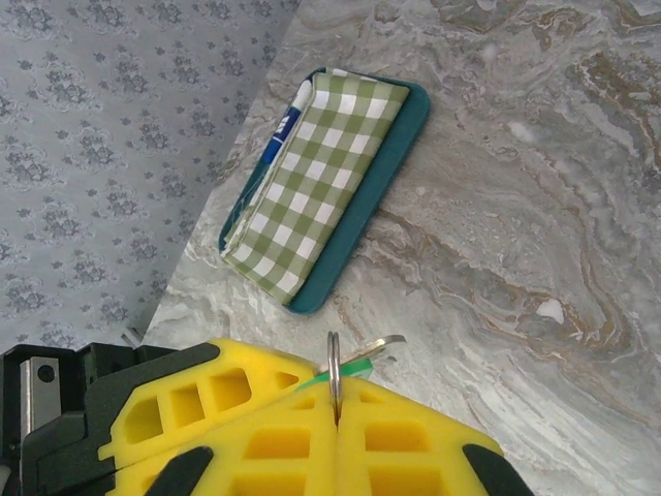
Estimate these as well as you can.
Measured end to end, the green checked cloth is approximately 30 centimeters.
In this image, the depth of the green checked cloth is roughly 53 centimeters.
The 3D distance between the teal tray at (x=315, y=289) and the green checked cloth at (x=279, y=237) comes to 10 centimeters.
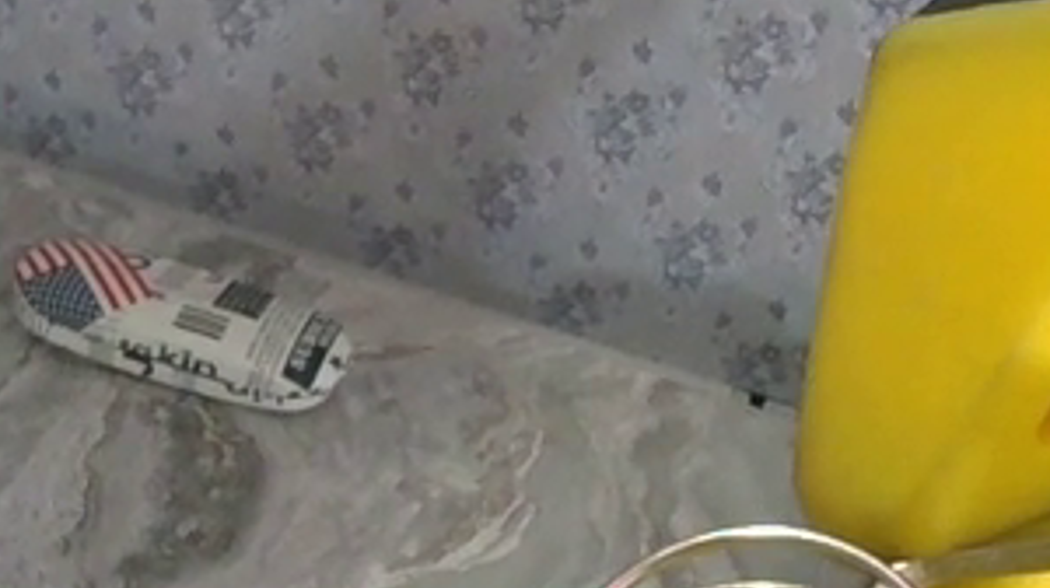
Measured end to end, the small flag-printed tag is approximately 16 centimeters.
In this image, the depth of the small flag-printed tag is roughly 64 centimeters.
